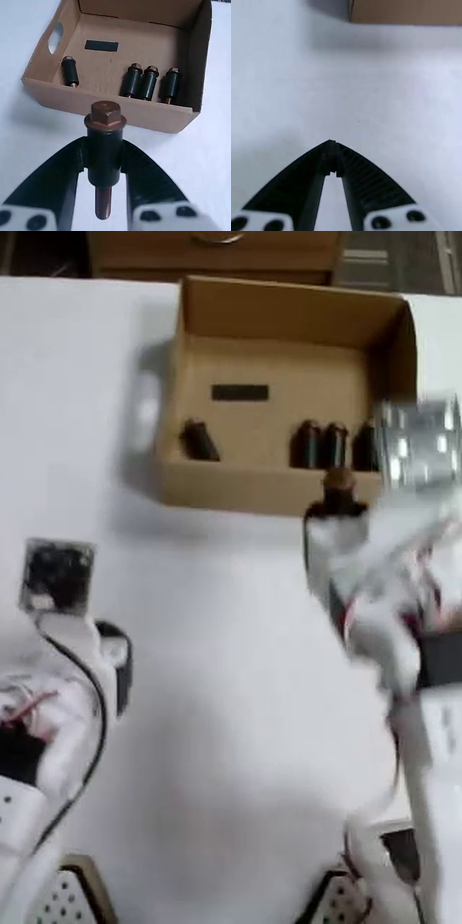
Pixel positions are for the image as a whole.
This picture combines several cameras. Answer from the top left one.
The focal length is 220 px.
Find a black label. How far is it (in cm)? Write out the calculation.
Pixel: (101, 46)
Opposite edges: (85, 44), (117, 47)
Size in pixels = √((117 − 85)² + (47 − 44)²) = 32 px
Real size ≈ 4.9 cm
Distance from the camera = focal length × real size ÷ size in pixels = 220 × 4.9 ÷ 32 = 33.7 cm
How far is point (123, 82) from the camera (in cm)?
30.2
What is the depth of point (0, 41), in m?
0.350
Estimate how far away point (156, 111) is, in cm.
22.2
